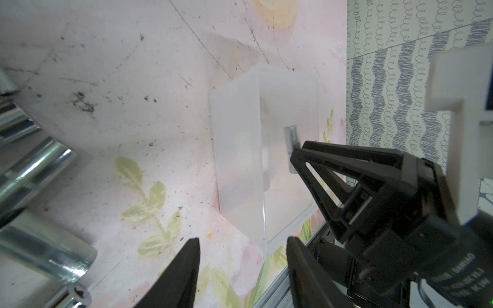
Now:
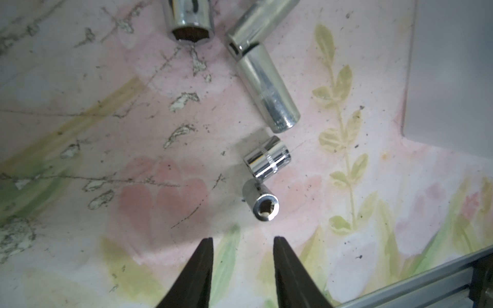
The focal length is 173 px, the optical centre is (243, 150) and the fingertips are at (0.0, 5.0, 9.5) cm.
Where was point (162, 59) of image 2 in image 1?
out of view
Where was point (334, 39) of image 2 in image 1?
[139, 164]
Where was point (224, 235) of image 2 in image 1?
out of view
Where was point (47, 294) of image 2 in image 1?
out of view
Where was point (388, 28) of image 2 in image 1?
[192, 145]
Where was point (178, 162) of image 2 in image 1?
out of view
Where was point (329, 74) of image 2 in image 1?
[140, 194]
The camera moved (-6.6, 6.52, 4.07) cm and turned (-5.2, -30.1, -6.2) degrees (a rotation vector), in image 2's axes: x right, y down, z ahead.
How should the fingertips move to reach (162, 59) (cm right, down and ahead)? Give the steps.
Same point in image 1: out of view, so can't triangulate
Depth by eye ≈ 9.8 cm
Right of the camera ≈ -4.5 cm
Down from the camera ≈ -4.8 cm
Offset = (right, down, depth) - fingertips = (-4.5, -4.8, 9.8) - (0.0, 5.0, 9.5) = (-4.5, -9.8, 0.3) cm
If I closed now, would that point be between the fingertips? no
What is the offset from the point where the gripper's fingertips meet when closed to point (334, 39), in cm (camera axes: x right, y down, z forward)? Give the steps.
Same point in image 1: (139, 164)
Lens distortion: small
With the camera's turn undone = (139, 164) rotated by (5.2, 30.1, 6.2) degrees = (240, 142)
Shift in y = 142 - 39 = 103 px
Pixels from centre = 142 - 150 = -8 px
Depth = (focal length * move down - pixels from centre * move ahead) / shift = (173 * 6.52 - (-8) * 4.07) / 103 = (1127.96 - (-32.56)) / 103 = 1160.52 / 103 = 11.3 cm
Right of the camera ≈ 6.0 cm
Down from the camera ≈ -6.8 cm
Offset = (right, down, depth) - fingertips = (6.0, -6.8, 11.3) - (0.0, 5.0, 9.5) = (6.0, -11.8, 1.8) cm
If I closed now, would that point be between the fingertips? no
